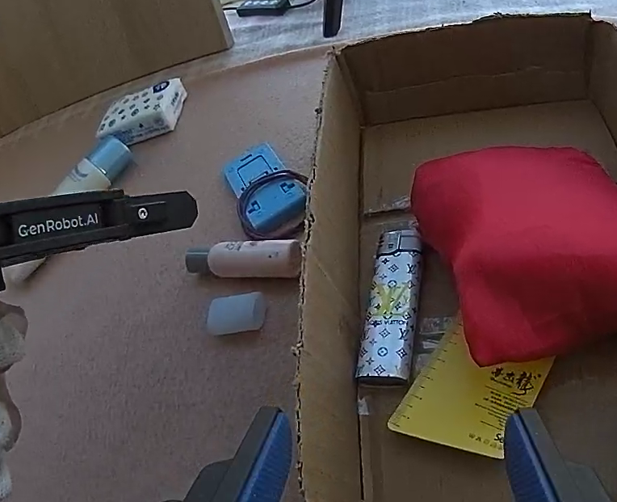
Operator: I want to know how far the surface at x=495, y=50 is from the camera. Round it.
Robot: 26cm
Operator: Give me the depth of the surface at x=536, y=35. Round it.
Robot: 25cm
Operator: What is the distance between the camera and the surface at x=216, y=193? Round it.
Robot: 33cm
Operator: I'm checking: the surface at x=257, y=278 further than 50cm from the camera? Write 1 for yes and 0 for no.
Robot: 0
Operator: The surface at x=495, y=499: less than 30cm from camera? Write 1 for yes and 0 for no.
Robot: 1
